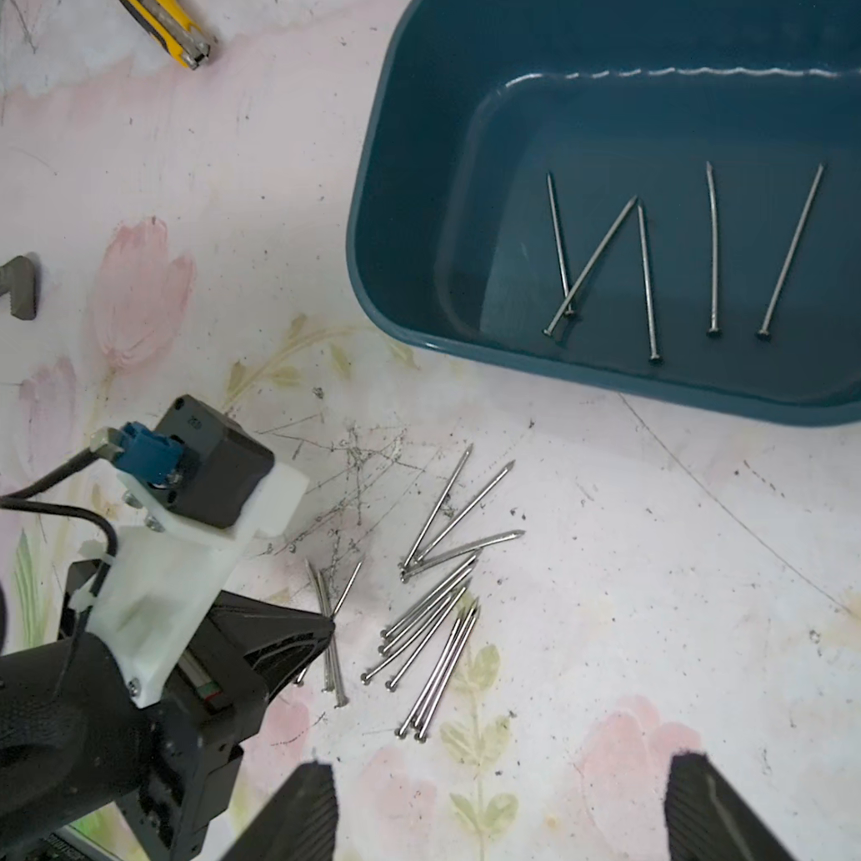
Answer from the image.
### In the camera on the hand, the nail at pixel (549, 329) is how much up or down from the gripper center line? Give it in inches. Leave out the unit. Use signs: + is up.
0.9

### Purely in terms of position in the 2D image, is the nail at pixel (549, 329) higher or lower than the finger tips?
higher

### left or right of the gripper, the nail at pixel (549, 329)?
right

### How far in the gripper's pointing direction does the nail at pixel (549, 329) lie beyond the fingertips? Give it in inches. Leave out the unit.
8.4

